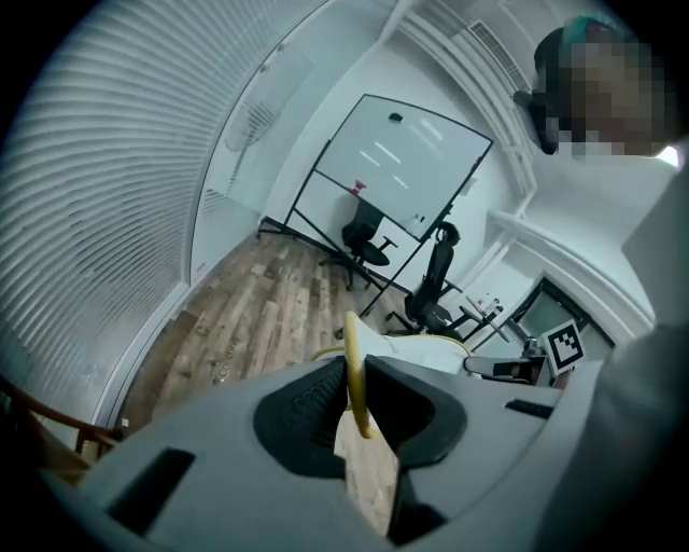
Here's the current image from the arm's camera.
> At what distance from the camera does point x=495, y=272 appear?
Roughly 2.31 meters.
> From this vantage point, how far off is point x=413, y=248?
Roughly 2.27 meters.
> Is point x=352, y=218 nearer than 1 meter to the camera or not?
Nope.
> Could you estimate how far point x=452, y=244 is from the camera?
Roughly 1.05 meters.
